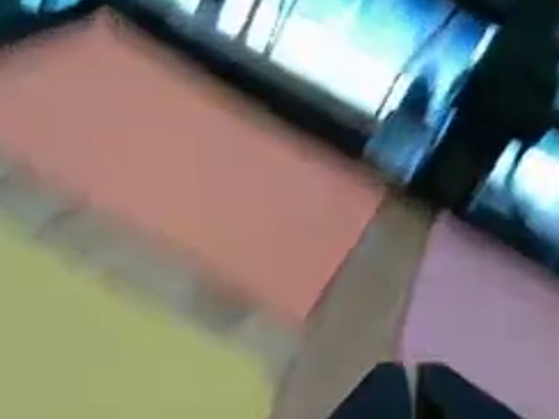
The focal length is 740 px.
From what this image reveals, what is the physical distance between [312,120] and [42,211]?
29.8 centimetres

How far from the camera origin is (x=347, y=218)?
0.628m

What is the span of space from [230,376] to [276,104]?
1.138 ft

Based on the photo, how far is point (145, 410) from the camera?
0.392 m

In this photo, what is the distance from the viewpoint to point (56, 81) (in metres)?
0.624

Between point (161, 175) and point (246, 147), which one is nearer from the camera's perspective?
point (161, 175)

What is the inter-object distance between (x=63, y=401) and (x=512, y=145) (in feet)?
1.410

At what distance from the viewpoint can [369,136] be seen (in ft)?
2.342

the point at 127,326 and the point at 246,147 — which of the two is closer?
the point at 127,326

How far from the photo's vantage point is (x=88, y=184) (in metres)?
0.533

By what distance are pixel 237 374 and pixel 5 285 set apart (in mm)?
140

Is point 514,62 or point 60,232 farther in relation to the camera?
point 514,62

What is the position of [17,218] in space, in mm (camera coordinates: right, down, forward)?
(-162, 7, 478)

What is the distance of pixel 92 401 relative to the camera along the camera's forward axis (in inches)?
15.18

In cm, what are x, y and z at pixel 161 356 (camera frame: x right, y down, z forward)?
(-6.7, 8.5, 42.9)

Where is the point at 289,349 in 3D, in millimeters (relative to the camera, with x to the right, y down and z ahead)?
(7, 91, 476)

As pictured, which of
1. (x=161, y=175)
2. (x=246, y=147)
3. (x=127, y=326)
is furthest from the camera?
(x=246, y=147)

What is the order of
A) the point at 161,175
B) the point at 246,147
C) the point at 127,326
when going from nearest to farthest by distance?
the point at 127,326 → the point at 161,175 → the point at 246,147

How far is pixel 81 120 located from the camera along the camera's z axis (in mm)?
592

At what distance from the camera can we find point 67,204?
19.94 inches

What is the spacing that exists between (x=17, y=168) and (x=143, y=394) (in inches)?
7.84

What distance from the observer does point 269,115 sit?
2.366 feet

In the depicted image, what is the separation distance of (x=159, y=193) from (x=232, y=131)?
0.447ft
